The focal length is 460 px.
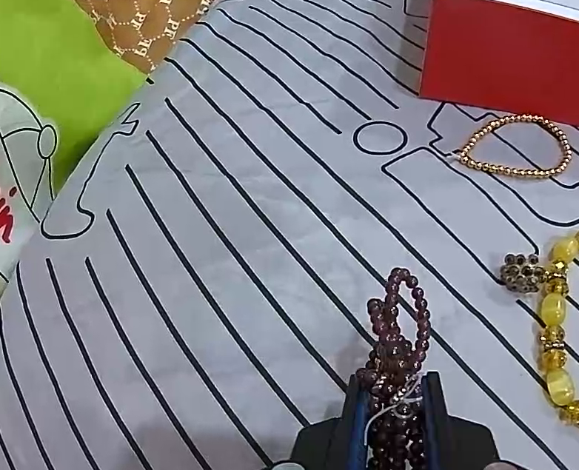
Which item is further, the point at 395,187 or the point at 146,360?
the point at 395,187

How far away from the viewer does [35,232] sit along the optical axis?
0.21m

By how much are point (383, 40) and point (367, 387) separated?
0.23 meters

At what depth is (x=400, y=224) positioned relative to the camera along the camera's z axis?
0.608ft

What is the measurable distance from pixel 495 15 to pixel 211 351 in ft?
0.62

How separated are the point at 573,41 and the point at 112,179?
23.3 centimetres

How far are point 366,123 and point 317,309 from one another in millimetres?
103

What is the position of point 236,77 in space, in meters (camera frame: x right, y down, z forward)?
(-0.034, -0.091, 0.254)

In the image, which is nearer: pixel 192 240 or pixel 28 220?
pixel 192 240

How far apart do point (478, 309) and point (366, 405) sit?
3.15 inches

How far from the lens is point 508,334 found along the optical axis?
154 mm

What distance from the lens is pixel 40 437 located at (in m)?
0.15

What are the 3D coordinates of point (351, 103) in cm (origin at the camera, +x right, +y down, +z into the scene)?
(3.1, -6.9, 23.2)

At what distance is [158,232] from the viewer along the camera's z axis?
19.6cm

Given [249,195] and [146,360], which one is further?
[249,195]

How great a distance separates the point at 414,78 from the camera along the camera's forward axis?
243 millimetres

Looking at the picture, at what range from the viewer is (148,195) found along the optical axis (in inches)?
8.18

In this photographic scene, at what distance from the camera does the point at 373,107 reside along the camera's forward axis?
9.05 inches

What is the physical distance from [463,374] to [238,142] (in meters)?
0.15

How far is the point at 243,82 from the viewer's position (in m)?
0.25

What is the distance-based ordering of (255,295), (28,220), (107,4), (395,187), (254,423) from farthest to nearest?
(107,4)
(28,220)
(395,187)
(255,295)
(254,423)

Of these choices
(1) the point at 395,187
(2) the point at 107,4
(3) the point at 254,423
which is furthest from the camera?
(2) the point at 107,4

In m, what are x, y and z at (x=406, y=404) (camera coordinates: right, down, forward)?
(0.028, 0.043, 0.106)
